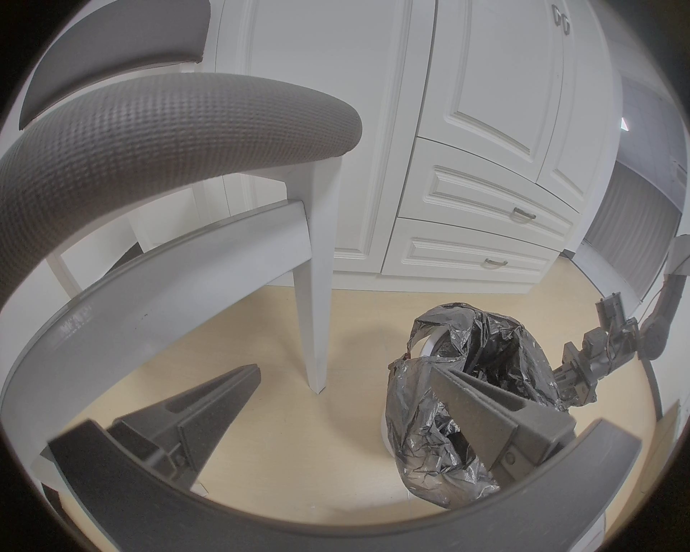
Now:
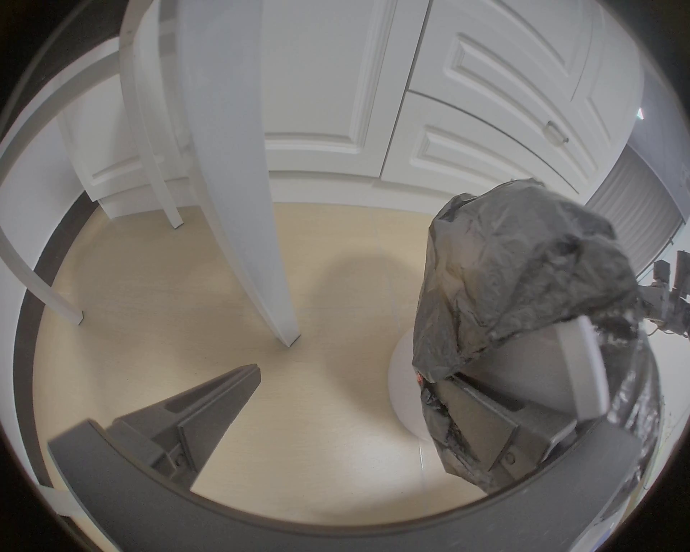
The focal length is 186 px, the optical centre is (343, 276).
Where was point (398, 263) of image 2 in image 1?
[392, 336]
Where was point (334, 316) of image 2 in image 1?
[347, 374]
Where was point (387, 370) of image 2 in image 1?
[382, 409]
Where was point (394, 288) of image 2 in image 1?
[388, 354]
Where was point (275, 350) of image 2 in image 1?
[308, 394]
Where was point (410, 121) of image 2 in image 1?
[400, 236]
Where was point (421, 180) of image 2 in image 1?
[410, 272]
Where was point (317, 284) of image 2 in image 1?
[336, 352]
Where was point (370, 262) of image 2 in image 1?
[372, 335]
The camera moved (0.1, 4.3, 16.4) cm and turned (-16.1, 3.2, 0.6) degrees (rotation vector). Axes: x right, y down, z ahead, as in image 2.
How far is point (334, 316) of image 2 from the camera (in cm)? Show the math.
Same point in image 1: (347, 374)
Lens distortion: too large to triangulate
Depth by eye ≈ 27.5 cm
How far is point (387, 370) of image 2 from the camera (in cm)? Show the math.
Same point in image 1: (382, 409)
Lens distortion: too large to triangulate
Depth by eye ≈ 24.1 cm
